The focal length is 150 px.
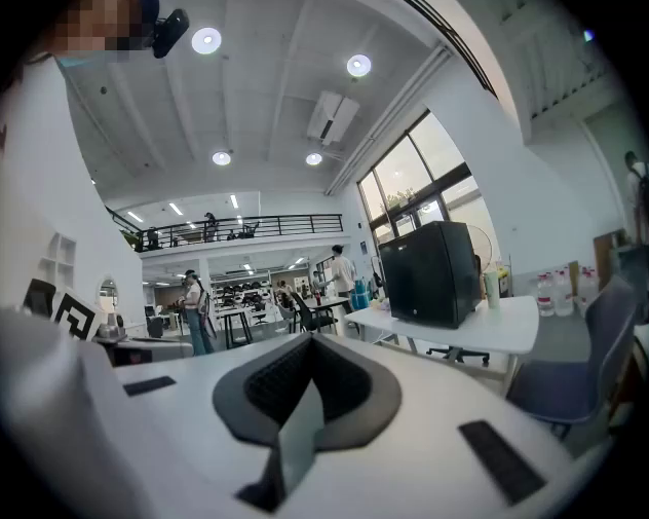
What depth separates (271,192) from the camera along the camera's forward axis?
19.257ft

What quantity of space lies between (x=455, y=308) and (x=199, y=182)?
7.399 metres

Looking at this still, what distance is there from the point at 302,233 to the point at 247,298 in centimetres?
293.7

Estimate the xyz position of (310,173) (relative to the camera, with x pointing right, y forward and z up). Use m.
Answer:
(-0.577, 6.303, 3.823)

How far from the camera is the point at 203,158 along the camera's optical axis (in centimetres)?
427.9

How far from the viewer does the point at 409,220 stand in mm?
4127

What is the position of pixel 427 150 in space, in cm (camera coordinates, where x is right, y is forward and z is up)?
(269.1, 310.7, 275.9)

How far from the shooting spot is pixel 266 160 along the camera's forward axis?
5502 millimetres

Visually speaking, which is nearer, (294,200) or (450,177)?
(450,177)

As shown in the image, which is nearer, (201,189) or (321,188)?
(201,189)

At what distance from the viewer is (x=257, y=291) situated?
4753mm

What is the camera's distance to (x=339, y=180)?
229.33 inches

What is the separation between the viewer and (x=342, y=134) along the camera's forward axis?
404.6 cm

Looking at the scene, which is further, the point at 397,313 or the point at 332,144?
the point at 332,144

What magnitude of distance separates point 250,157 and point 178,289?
7.699 meters

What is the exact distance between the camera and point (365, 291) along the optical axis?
472.9cm

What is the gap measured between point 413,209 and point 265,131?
536.7 cm

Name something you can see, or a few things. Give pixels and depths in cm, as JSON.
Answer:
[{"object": "fridge", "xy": [431, 274], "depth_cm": 64.6}]
